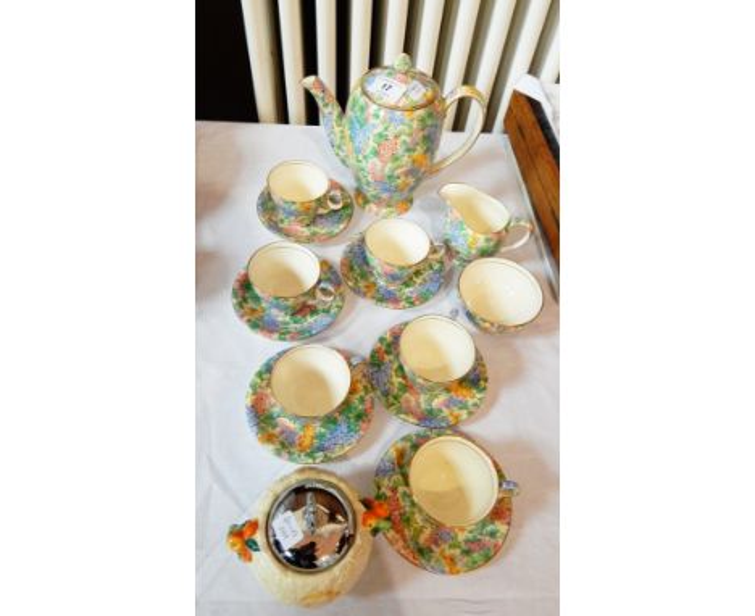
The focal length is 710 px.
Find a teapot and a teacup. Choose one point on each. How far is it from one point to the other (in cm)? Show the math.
Teapot: at (391, 131), depth: about 67.0 cm
Teacup: at (455, 481), depth: about 61.6 cm
Gap in the image plane: about 32.3 cm
Depth gap = 67.0 - 61.6 = 5.4 cm
Distance = sqrt(gap in the image plane^2 + depth gap^2) = sqrt(32.3^2 + 5.4^2) = 32.7 cm
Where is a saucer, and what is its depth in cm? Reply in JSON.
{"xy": [434, 536], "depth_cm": 57.9}
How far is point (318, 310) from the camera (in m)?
0.68
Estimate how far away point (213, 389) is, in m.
0.64
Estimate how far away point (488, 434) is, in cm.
65.2
